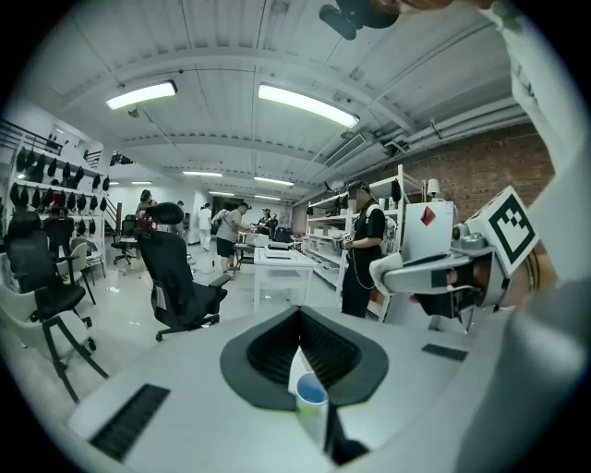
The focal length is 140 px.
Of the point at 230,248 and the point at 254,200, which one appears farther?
the point at 254,200

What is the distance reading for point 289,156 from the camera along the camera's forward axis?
2.813 m

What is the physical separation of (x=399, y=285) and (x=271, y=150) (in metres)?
3.218

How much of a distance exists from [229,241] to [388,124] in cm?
346.9

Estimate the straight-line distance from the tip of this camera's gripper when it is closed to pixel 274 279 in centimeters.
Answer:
129.7

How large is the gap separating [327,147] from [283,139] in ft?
2.968

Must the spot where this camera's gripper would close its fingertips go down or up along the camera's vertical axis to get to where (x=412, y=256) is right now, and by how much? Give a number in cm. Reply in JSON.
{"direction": "down", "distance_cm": 15.2}

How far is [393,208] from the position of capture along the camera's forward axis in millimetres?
1468

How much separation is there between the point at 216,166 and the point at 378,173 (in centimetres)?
452.4

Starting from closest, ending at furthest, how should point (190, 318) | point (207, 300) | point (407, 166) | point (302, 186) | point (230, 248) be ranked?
point (190, 318) → point (207, 300) → point (407, 166) → point (230, 248) → point (302, 186)

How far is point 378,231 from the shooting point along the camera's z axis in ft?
2.957

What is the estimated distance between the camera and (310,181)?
462.8cm

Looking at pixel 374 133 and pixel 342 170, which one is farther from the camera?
pixel 342 170

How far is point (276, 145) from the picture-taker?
105.10 inches

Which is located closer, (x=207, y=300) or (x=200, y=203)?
(x=207, y=300)

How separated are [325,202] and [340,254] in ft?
4.121

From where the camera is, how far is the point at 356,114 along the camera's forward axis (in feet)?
5.017

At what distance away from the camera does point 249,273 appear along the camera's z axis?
298.3 centimetres

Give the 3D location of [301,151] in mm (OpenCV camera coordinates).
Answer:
(154, -1919, 2822)

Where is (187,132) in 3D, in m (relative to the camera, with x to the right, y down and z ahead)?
(-2.220, -2.174, 2.062)

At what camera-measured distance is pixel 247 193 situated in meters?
5.012

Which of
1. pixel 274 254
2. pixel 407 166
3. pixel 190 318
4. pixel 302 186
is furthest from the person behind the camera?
pixel 302 186

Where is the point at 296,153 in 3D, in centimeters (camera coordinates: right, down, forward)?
(5.0, -183.3, 280.4)

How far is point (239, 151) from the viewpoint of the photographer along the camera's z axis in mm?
2963

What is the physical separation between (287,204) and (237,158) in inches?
97.54

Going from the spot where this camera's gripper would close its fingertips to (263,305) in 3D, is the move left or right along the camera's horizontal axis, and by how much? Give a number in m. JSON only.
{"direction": "left", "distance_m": 0.443}

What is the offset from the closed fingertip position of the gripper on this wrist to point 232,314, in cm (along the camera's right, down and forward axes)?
(-75.8, 88.5, 135.7)
